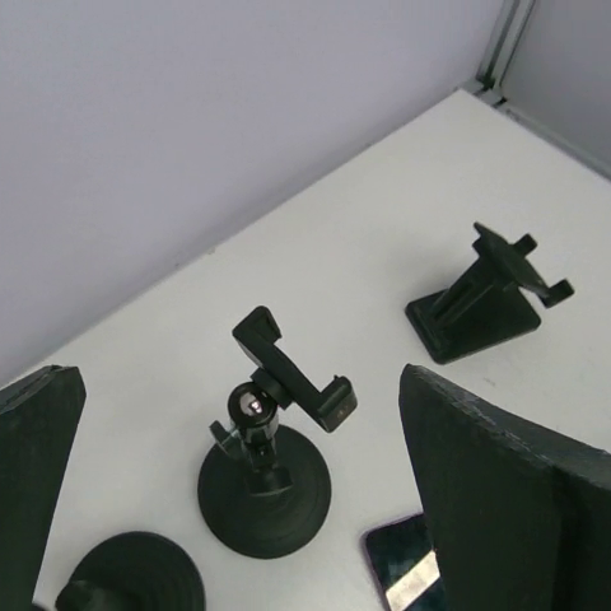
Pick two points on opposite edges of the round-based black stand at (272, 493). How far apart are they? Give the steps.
Actual span: about 11.1 cm
Endpoints: (202, 515), (329, 477)
Span in the image = sqrt((329 - 202)^2 + (515 - 477)^2) = 133 px
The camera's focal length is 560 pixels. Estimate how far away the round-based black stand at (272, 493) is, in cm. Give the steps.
Distance = focal length * actual span / span in the image = 560 * 11.1 / 133 = 46.7 cm
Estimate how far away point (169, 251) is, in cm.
59.7
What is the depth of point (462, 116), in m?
0.691
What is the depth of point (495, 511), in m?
0.091
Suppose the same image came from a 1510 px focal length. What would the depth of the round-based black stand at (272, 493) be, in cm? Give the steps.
Distance = focal length * actual span / span in the image = 1510 * 11.1 / 133 = 126.0 cm
